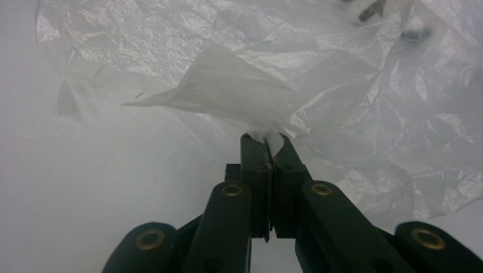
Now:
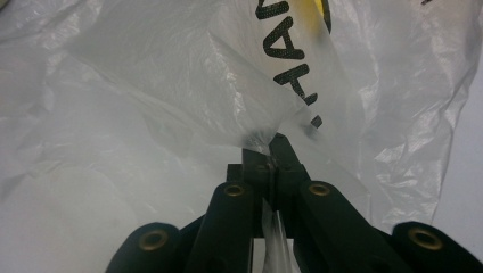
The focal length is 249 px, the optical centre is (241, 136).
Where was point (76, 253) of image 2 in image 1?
[38, 58]
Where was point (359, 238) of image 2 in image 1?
on the gripper
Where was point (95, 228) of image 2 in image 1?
[74, 31]
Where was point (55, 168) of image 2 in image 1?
out of view
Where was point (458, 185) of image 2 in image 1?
out of view
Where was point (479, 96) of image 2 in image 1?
out of view
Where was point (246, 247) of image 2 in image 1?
on the gripper
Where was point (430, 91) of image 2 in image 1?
out of view
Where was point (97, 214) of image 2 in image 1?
[81, 15]
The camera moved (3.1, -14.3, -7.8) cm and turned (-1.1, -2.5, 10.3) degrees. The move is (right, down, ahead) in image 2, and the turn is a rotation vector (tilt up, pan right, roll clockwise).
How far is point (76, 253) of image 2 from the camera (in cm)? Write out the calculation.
Match in image 1: (38, 58)
Lens distortion: small
Without the rotation = (38, 58) rotated by (1.1, 2.5, -10.3) degrees = (44, 91)
Shift in y = 91 - 253 = -162 px
Pixels from centre = 91 - 136 = -45 px
Depth = (focal length · move down - pixels from centre · move ahead) / shift = (249 · (-14.3) - (-45) · (-7.8)) / (-162) = (-3560.7 - 351) / (-162) = -3911.7 / (-162) = 24.1 cm
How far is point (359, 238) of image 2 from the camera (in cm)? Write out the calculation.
Match in image 1: it moves with the camera, so can't triangulate
Depth by eye ≈ 5.3 cm
